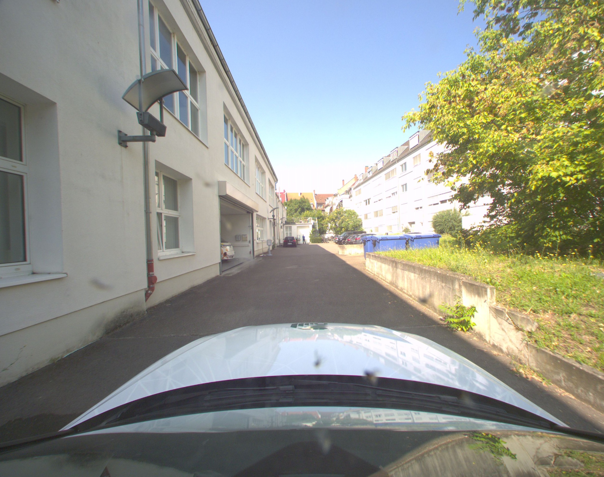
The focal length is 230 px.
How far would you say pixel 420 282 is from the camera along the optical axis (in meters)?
4.78

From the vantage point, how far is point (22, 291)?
2835mm

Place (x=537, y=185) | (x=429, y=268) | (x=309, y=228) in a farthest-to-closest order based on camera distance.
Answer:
1. (x=309, y=228)
2. (x=429, y=268)
3. (x=537, y=185)

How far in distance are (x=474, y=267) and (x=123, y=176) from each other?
650 cm

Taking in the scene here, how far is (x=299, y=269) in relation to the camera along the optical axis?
10425mm

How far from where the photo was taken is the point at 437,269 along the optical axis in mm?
4535

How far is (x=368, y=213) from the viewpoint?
4885cm

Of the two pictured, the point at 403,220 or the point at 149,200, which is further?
the point at 403,220

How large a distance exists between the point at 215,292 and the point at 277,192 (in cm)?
2854

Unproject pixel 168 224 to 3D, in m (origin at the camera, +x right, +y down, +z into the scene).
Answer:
(-4.11, -0.36, 6.74)

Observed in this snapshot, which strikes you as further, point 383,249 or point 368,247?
point 368,247

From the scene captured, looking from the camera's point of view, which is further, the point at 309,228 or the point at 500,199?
the point at 309,228

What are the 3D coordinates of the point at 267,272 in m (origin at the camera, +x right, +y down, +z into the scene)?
(-1.72, 1.54, 10.10)

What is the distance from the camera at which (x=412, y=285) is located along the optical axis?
5.18 m

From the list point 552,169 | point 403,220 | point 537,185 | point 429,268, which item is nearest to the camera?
point 552,169

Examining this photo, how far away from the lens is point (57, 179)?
3.09m

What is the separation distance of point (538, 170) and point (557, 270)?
169 cm

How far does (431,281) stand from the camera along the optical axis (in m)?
4.35

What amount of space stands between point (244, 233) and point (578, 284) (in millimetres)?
14708

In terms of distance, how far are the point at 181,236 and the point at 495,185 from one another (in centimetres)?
903

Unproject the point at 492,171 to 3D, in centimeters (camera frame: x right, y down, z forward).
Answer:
(525, -182, 637)

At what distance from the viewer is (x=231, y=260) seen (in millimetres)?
13347

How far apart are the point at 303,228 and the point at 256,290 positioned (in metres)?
39.2
